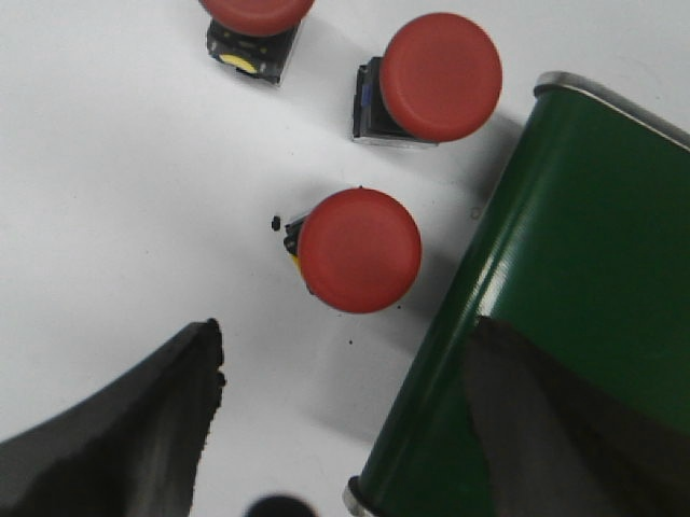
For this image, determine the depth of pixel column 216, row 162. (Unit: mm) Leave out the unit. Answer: 226
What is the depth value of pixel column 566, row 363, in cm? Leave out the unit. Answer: 17.6
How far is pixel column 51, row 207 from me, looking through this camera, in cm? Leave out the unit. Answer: 21.8
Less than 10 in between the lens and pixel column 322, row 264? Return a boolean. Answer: True
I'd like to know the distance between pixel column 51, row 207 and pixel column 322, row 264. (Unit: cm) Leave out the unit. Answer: 13.0
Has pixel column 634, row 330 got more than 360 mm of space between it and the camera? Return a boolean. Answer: False
